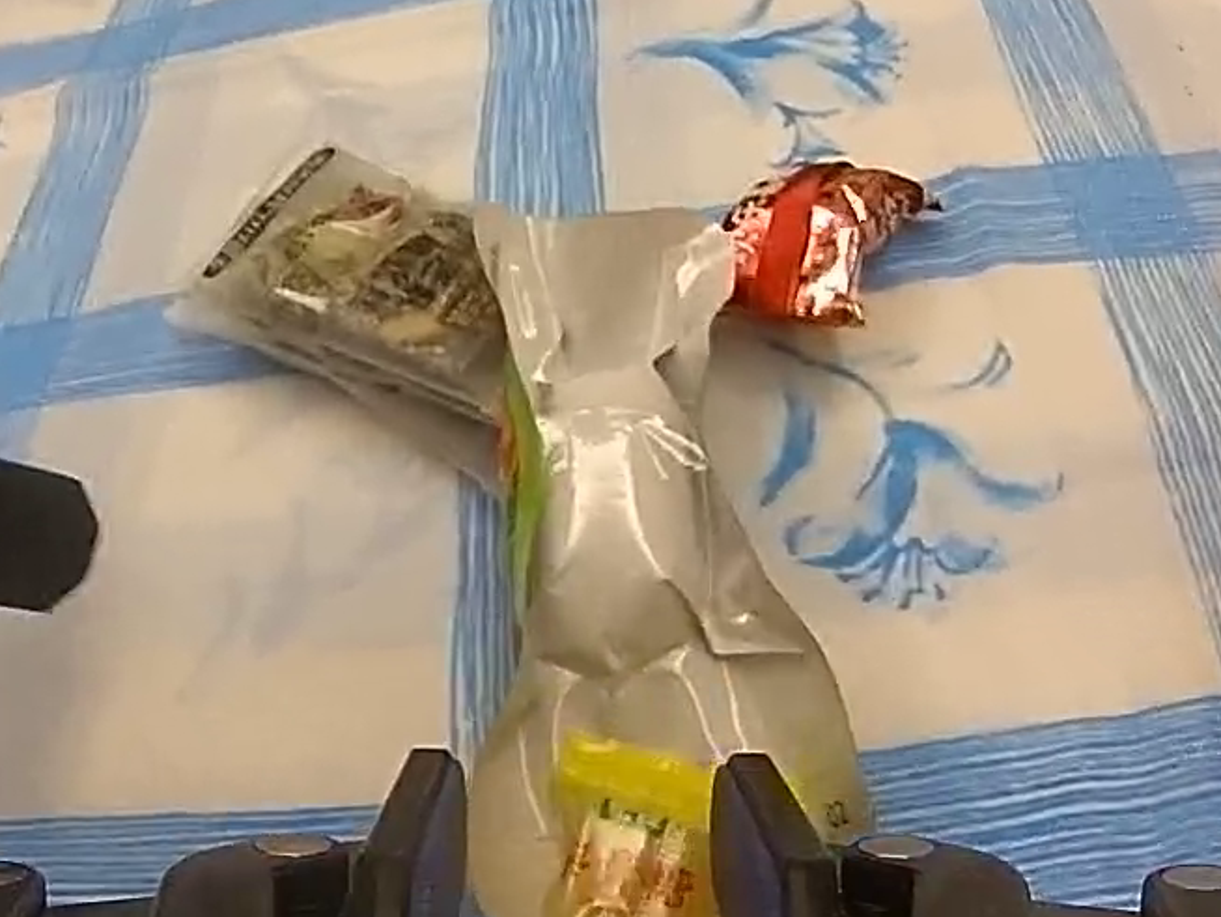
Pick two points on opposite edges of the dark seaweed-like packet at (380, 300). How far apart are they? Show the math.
True span ≈ 3.9 cm
Edge pixels: (338, 384), (434, 196)
Span in the image = √((434 − 338)² + (384 − 196)²) = 211 px
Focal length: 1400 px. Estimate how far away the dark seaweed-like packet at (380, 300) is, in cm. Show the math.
Depth = focal length × true span / span in the image = 1400 × 3.9 / 211 = 25.9 cm
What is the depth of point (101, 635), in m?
0.224
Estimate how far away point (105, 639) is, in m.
0.224
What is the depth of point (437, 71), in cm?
31.2
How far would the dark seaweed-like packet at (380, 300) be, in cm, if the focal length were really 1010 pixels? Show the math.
Depth = focal length × true span / span in the image = 1010 × 3.9 / 211 = 18.7 cm
